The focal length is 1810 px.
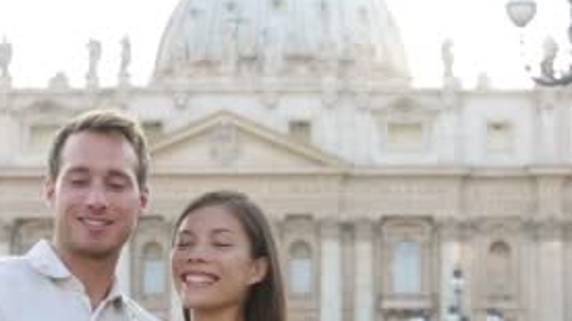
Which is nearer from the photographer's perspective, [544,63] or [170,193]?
[544,63]

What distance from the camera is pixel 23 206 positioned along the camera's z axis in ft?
223

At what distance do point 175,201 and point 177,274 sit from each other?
63362 millimetres

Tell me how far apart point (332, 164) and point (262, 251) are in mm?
62172

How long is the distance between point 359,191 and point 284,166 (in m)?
3.08

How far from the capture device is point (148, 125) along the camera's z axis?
68.2m

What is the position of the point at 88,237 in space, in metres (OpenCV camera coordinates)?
(-0.41, 0.16, 3.74)

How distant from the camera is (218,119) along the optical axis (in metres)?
66.1

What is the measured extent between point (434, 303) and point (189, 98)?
11.9 metres

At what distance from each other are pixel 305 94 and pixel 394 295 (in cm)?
828

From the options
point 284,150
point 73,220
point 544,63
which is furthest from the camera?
point 284,150

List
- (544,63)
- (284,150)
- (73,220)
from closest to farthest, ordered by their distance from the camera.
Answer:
1. (73,220)
2. (544,63)
3. (284,150)

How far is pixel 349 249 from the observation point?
67014mm

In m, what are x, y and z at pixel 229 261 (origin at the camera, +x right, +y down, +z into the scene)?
(-0.12, 0.22, 3.87)

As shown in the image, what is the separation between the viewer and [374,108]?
223 feet

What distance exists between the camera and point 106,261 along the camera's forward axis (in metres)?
3.78

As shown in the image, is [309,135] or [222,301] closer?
[222,301]

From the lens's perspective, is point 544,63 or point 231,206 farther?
point 544,63

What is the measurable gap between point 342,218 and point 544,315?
323 inches

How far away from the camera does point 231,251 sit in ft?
12.7

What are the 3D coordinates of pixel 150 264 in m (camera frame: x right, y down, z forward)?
(-5.07, 3.87, 67.57)

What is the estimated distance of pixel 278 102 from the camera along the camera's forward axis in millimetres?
67844

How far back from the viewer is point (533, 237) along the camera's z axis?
6671 centimetres
